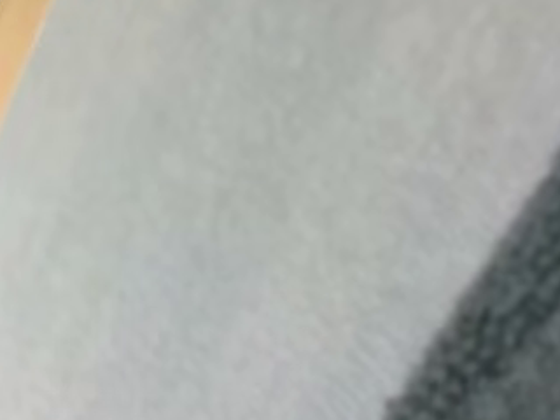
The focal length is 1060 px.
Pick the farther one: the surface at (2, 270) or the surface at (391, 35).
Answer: surface at (2, 270)
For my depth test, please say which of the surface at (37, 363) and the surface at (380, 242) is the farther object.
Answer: surface at (37, 363)
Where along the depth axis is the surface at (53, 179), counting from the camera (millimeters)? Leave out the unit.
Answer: 591
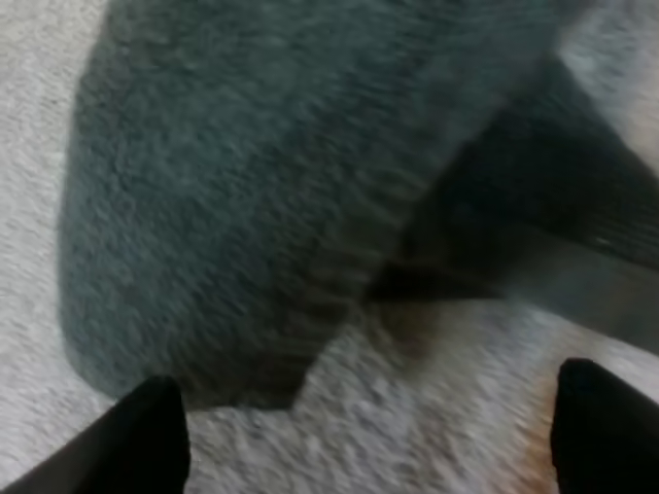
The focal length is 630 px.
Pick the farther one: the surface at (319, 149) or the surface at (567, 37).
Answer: surface at (567, 37)
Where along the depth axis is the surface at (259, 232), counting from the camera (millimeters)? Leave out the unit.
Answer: 119
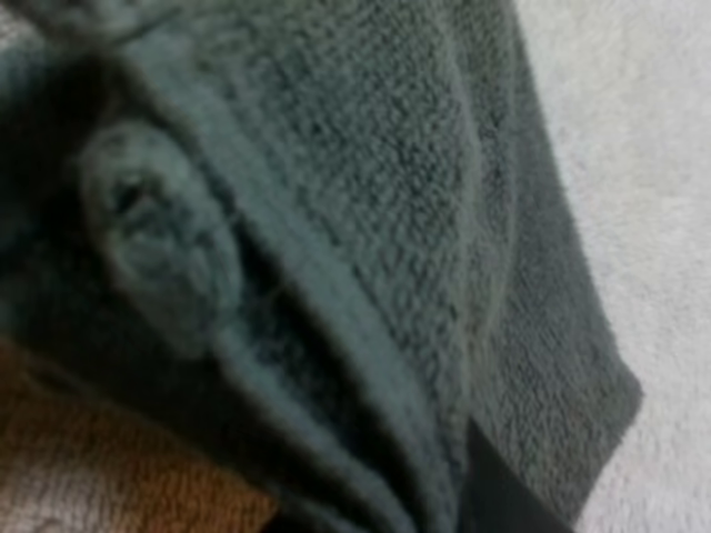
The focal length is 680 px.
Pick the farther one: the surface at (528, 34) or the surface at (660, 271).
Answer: surface at (660, 271)
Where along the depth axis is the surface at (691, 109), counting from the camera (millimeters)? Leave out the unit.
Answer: 257
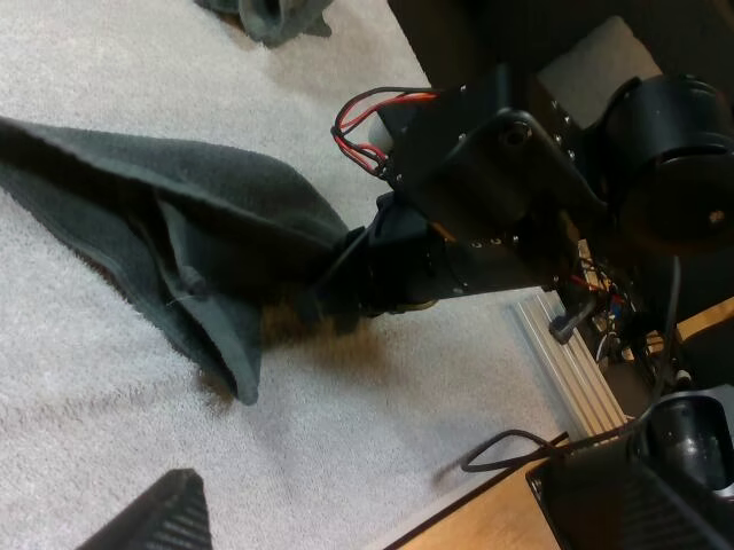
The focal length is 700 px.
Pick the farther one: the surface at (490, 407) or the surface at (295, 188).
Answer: surface at (490, 407)
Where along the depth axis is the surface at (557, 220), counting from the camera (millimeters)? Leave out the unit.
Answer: 322
